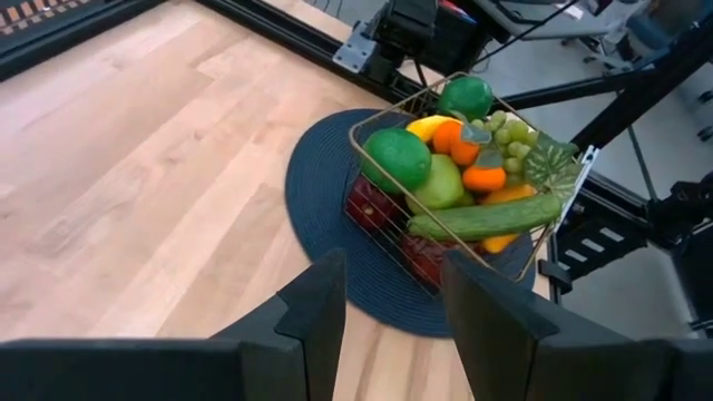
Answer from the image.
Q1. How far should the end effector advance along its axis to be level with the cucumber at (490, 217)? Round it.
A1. 24 cm

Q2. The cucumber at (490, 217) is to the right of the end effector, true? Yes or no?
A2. Yes

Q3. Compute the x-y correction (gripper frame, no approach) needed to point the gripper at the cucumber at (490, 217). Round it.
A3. Right 12 cm / down 8 cm

